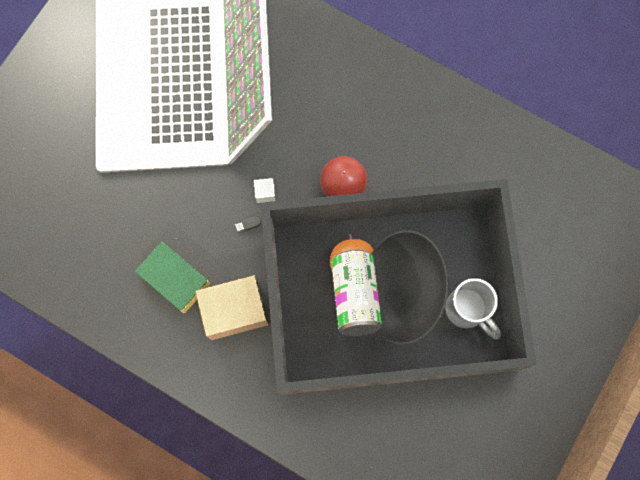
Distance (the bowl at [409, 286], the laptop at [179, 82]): 1.8 feet
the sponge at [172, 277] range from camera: 4.5 feet
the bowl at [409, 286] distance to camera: 4.2 feet
